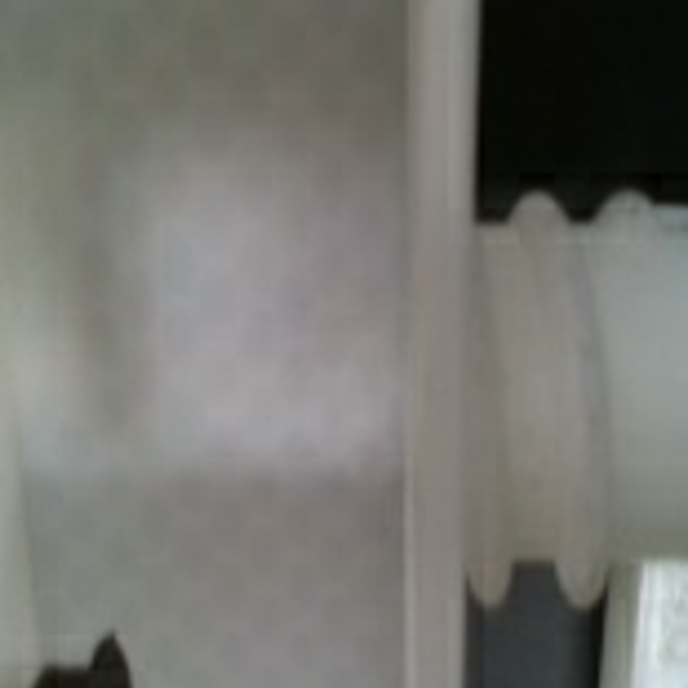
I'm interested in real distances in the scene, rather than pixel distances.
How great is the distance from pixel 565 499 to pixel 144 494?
6.8cm

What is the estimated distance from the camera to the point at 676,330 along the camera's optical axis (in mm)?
67

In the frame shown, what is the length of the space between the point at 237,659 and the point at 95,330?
0.037 m

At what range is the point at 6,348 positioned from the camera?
0.349 feet

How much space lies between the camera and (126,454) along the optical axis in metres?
0.109

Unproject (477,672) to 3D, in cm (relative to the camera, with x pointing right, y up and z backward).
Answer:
(2.2, -3.1, -11.5)

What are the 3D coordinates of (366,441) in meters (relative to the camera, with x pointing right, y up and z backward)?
(0.003, -0.008, -0.108)

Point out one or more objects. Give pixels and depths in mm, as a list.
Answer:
- ribbed white cylinder (614, 366): 66 mm

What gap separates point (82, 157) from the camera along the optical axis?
0.100 metres

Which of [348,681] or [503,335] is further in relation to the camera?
[348,681]

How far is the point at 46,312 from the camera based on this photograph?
10.5 cm

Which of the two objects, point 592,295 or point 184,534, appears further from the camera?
point 184,534

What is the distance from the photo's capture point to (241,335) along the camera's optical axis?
10.5 cm

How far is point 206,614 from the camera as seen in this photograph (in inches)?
4.52

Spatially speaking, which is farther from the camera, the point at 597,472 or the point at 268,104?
the point at 268,104

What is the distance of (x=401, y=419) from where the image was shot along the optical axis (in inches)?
4.20

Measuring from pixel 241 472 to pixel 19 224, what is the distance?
0.037 metres

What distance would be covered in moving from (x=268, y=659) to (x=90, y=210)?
4.8 centimetres
